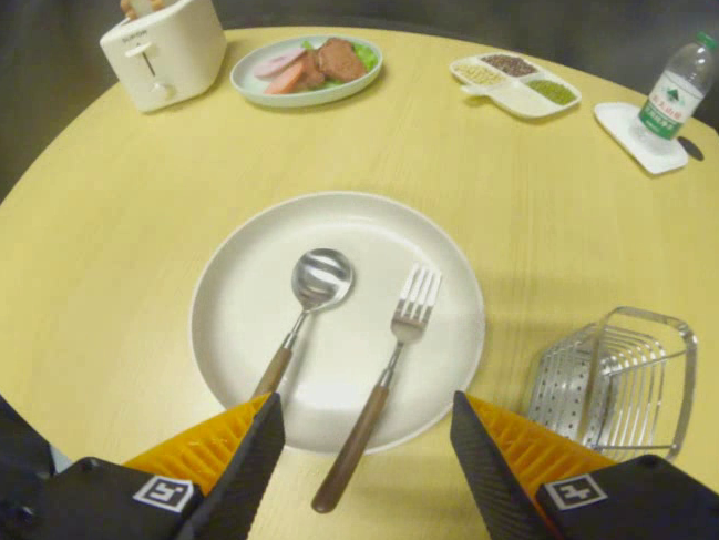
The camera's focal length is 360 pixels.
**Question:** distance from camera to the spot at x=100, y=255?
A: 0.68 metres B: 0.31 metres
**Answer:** B

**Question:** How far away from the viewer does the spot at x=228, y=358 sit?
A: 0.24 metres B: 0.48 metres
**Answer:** A

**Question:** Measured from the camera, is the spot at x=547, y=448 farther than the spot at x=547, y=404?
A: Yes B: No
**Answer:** B

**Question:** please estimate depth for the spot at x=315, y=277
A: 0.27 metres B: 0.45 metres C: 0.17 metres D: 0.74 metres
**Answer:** A

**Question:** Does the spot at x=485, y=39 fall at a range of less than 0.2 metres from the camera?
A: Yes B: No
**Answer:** B

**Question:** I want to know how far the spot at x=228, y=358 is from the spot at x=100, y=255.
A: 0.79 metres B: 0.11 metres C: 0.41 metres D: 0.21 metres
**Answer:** D

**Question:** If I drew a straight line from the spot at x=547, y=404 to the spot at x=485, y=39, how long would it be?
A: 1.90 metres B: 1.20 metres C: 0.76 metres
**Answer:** C

